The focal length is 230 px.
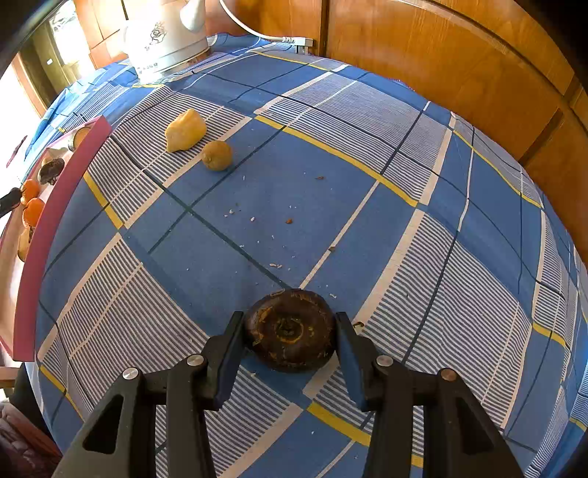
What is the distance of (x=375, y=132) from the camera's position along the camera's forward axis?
0.586 feet

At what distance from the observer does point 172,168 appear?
16.2 centimetres

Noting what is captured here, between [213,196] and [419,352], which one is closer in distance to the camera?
[419,352]

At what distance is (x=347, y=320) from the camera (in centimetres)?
10.6

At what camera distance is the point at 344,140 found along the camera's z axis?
0.568 feet

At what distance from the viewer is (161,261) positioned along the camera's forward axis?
13.4 centimetres

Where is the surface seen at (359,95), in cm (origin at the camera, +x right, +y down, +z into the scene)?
(8.1, -18.8, 20.4)

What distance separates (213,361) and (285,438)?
0.068 m

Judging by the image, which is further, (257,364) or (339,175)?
(339,175)

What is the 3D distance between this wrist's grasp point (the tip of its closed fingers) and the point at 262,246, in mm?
47

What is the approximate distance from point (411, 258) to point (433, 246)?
0.076 ft

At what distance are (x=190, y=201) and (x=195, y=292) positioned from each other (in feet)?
0.223

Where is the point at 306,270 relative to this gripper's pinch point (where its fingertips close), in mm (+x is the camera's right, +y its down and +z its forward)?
(9, -28, 4)

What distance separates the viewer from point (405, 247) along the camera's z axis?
138mm

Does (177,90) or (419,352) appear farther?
(177,90)

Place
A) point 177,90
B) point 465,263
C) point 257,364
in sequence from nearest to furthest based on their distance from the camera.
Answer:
point 257,364 → point 465,263 → point 177,90

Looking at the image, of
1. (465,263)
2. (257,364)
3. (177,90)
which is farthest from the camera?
(177,90)

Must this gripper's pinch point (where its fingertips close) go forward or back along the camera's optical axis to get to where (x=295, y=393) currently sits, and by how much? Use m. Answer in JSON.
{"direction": "back", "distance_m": 0.023}

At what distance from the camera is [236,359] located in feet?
0.298

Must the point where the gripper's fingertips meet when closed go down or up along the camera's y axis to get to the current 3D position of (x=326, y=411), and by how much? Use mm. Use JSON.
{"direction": "down", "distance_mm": 48}

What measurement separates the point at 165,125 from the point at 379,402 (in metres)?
0.281

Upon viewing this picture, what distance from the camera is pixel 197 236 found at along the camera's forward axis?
14.1cm

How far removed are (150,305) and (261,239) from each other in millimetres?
84

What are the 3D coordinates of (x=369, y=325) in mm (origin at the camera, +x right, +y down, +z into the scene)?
(46, 40, 121)

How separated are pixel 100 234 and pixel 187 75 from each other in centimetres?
26.1

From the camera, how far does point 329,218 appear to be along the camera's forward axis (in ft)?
0.479

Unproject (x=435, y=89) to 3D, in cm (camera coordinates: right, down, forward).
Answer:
(22.0, -25.2, 21.4)
